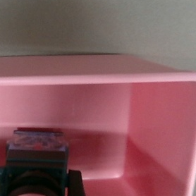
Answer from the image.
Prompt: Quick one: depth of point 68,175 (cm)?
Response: Approximately 15.0 cm

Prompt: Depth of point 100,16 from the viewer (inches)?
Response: Approximately 6.5 in

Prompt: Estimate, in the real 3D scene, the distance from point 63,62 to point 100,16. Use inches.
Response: Approximately 1.7 in

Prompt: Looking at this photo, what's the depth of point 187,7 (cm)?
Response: Approximately 17.7 cm

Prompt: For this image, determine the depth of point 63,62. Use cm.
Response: Approximately 14.1 cm

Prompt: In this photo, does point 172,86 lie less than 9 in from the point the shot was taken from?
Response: Yes

